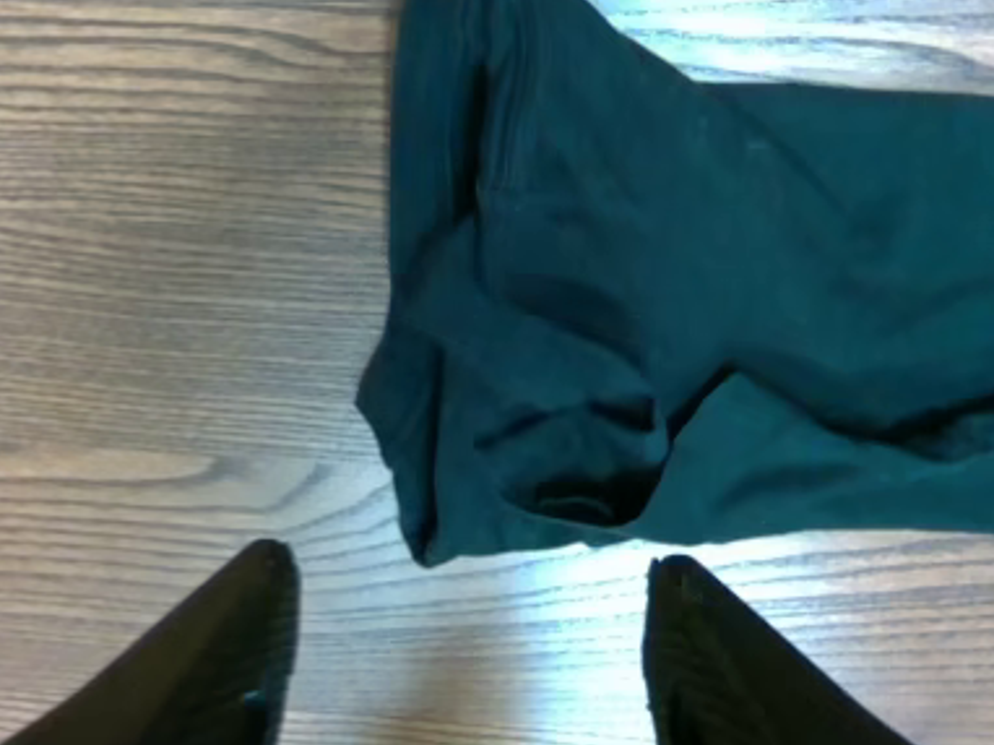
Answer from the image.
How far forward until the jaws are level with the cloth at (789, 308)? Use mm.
175
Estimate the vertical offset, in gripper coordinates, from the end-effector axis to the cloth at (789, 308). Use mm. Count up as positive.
-57
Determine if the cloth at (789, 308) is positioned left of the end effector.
no
